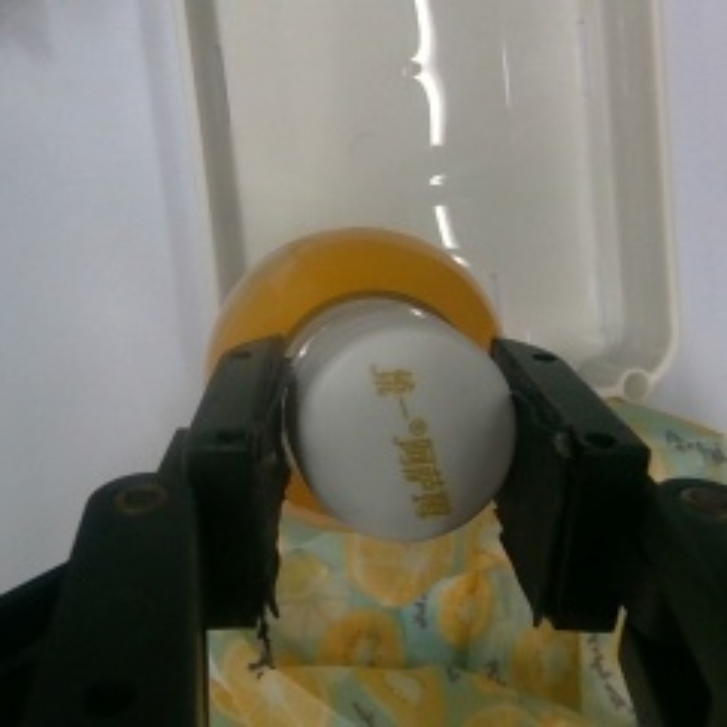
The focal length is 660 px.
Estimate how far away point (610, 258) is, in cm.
32.1
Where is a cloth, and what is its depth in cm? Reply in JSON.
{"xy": [407, 643], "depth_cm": 32.4}
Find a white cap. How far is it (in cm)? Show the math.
Pixel: (398, 431)
Opposite edges: (289, 419), (513, 419)
Apparent size = 513 − 289 = 224 px
Real size ≈ 3.1 cm
Depth = focal length × real size / apparent size = 660 × 3.1 / 224 = 9.1 cm
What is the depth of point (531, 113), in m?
0.312
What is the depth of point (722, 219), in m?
0.332
